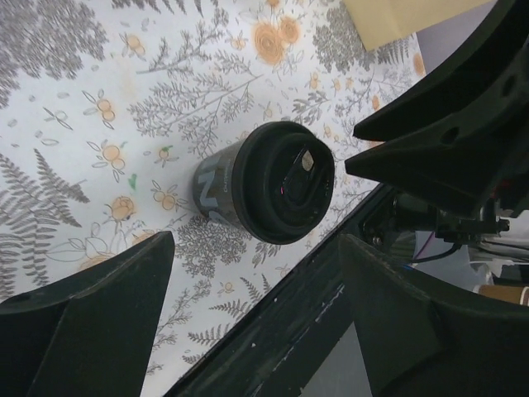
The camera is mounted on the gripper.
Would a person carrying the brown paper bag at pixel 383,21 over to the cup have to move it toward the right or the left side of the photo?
left
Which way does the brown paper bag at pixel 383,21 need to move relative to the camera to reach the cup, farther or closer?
closer
